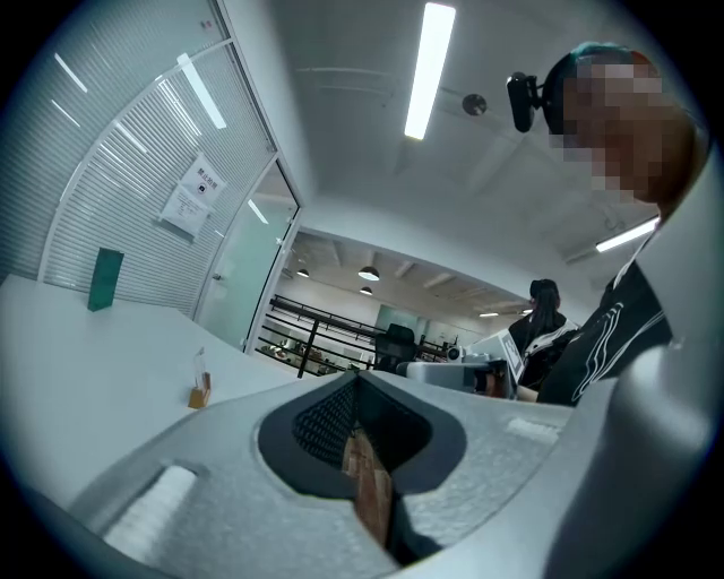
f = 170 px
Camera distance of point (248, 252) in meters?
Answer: 1.65
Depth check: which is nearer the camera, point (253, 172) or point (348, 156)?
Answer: point (253, 172)
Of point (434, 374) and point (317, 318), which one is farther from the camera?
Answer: point (317, 318)
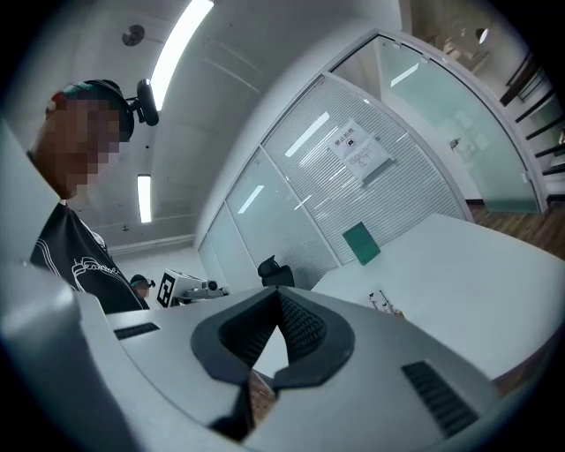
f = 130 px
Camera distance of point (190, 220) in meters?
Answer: 3.45
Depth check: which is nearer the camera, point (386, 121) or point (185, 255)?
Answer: point (386, 121)
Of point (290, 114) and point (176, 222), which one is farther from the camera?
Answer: point (176, 222)
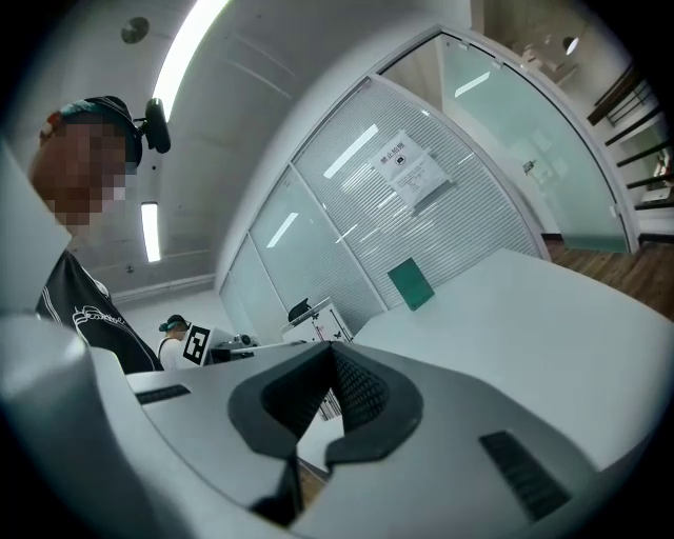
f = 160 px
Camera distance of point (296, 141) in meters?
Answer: 1.35
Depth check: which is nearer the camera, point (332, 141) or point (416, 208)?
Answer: point (416, 208)
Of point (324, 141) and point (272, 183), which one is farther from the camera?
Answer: point (272, 183)
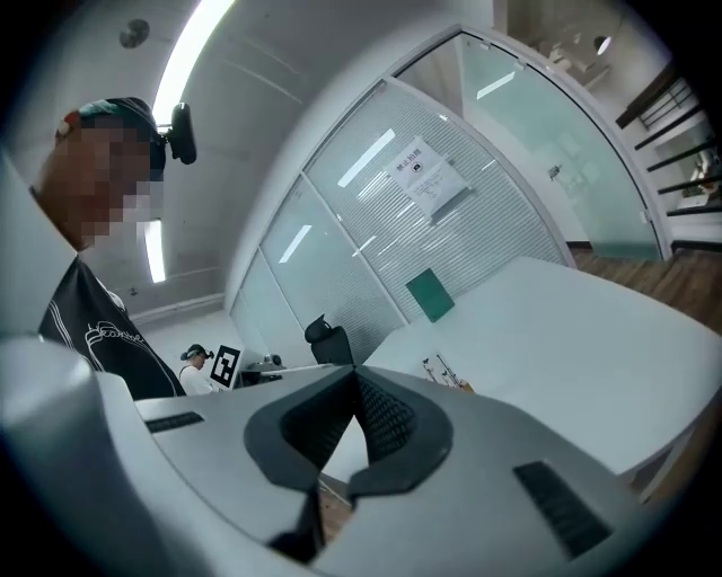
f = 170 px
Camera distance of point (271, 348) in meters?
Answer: 2.30
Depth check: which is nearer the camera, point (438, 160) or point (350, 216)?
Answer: point (438, 160)
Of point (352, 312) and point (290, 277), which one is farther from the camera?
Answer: point (290, 277)
